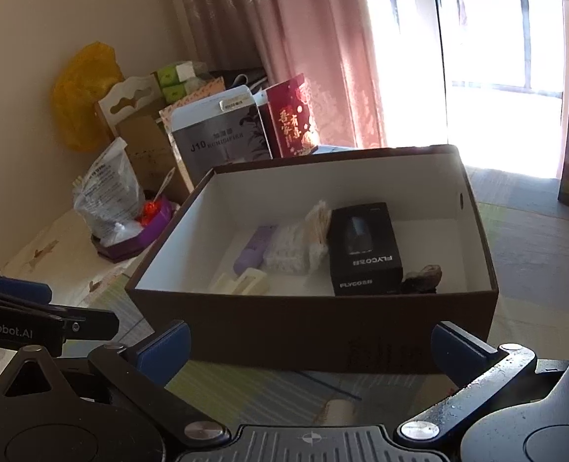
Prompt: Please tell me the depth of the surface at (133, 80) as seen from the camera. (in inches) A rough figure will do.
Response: It's roughly 58 inches from the lens.

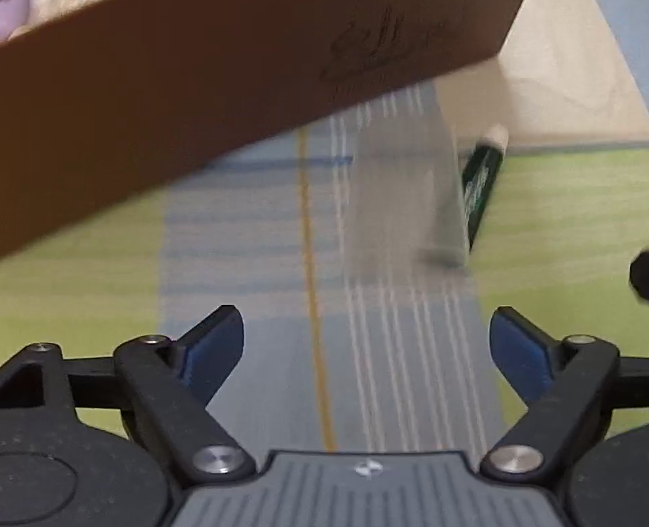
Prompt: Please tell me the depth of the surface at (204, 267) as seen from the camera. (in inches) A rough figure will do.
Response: It's roughly 9 inches from the lens.

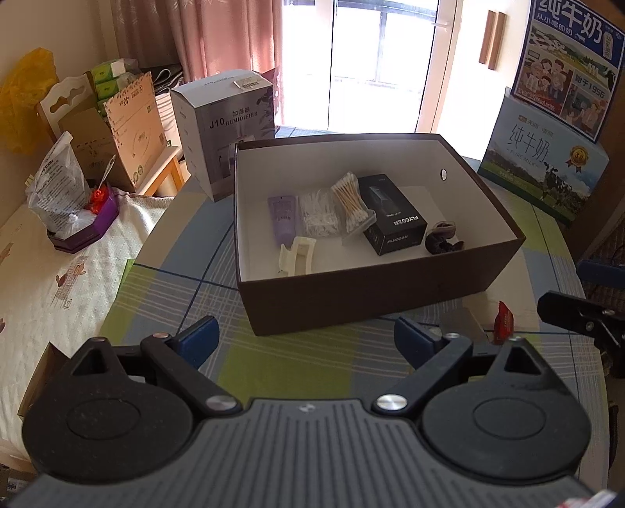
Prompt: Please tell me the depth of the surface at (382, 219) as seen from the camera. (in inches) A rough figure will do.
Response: It's roughly 16 inches from the lens.

